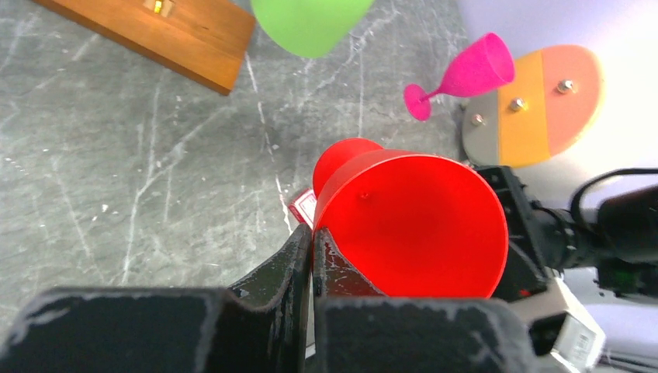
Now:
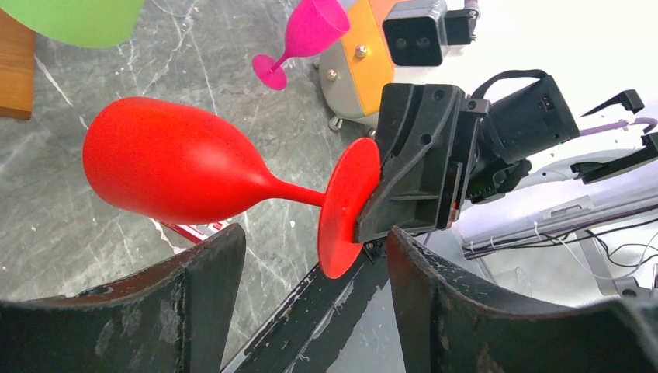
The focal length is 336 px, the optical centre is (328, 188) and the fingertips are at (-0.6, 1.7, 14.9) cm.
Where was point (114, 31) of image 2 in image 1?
[322, 46]
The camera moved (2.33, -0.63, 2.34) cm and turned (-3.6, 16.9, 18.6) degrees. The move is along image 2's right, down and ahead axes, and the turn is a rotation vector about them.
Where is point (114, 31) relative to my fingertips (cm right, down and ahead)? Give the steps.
In image 1: (322, 46)
Lens distortion: too large to triangulate
Depth by eye ~ 22.1 cm
Right of the camera ~ -14.3 cm
Down from the camera ~ -10.5 cm
Offset = (right, down, depth) - fingertips = (-14.3, -10.5, 22.1) - (-0.6, 1.7, 14.9) = (-13.7, -12.2, 7.2) cm
Would the fingertips close on that exact spot? no
